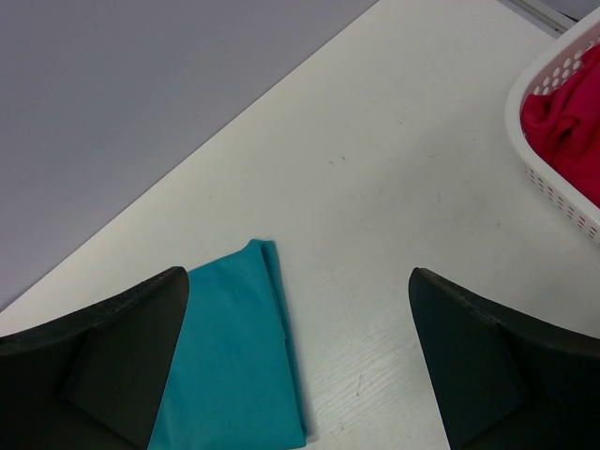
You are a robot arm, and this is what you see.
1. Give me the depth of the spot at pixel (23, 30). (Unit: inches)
13.4in
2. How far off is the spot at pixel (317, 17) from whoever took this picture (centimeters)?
48.2cm
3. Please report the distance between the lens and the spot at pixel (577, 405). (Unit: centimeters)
5.8cm
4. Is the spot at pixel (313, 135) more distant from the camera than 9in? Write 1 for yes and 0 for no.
1
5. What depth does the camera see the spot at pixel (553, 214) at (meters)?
0.347m
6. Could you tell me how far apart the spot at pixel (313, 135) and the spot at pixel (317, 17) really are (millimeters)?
155mm
